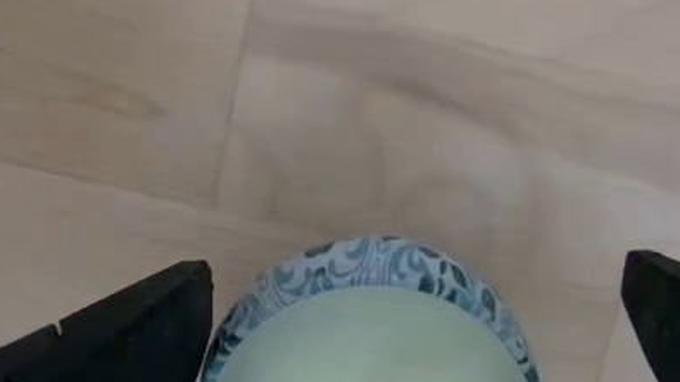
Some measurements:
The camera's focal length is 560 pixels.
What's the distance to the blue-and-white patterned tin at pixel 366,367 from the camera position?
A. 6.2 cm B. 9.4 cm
B.
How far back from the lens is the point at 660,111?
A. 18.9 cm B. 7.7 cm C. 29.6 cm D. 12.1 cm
D.
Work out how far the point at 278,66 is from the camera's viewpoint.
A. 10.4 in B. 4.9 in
B.
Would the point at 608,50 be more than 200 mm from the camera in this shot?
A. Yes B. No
B.
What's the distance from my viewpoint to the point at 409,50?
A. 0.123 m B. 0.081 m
A.
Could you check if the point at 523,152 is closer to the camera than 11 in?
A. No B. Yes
B.
